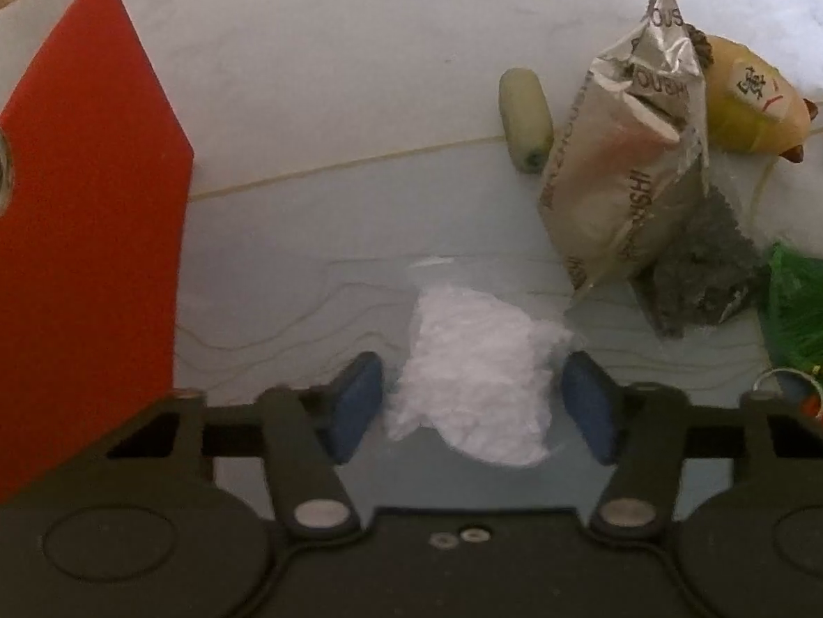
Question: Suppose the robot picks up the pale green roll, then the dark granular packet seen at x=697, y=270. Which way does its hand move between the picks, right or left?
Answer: right

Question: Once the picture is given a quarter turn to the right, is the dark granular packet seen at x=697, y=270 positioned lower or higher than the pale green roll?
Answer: lower

